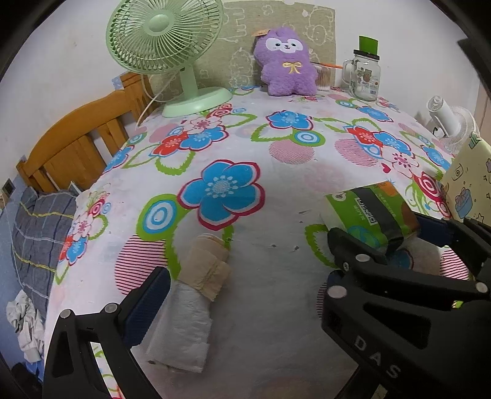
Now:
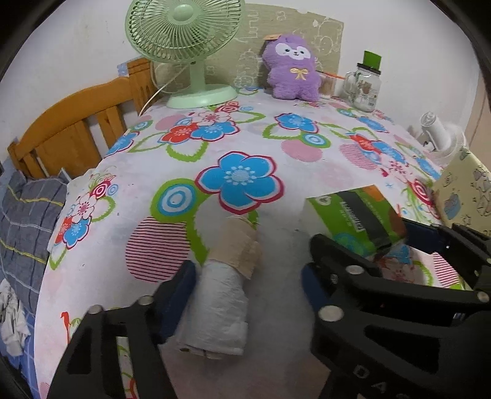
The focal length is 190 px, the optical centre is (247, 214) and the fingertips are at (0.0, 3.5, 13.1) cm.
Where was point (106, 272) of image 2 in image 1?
[99, 287]
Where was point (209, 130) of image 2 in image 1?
[198, 139]
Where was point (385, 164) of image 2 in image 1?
[387, 157]
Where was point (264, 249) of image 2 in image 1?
[235, 268]
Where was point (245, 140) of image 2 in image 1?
[232, 146]
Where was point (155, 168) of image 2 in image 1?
[143, 185]
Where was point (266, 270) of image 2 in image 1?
[236, 290]
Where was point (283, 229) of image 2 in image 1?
[259, 245]
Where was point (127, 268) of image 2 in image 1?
[115, 284]
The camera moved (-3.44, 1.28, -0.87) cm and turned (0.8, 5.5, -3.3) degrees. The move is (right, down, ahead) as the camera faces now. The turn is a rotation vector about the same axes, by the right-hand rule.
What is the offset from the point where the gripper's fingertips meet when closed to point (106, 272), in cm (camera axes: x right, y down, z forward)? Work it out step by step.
Match in image 1: (99, 287)
Lens distortion: too large to triangulate
Depth: about 11.6 cm
Right of the camera: about -11.3 cm
Down from the camera: about 4.6 cm
From the fingertips = (right, down, depth) - fingertips = (-11.3, 4.6, 11.6) - (0.0, 3.5, 13.1) = (-11.3, 1.1, -1.5) cm
Between the fingers? no
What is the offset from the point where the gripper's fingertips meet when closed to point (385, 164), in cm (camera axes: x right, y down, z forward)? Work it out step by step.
Match in image 1: (387, 157)
Lens distortion: too large to triangulate
Depth: about 22.2 cm
Right of the camera: about 20.7 cm
Down from the camera: about -7.6 cm
From the fingertips = (right, down, depth) - fingertips = (20.7, -7.6, 22.2) - (0.0, 3.5, 13.1) = (20.7, -11.1, 9.1) cm
Between the fingers? no
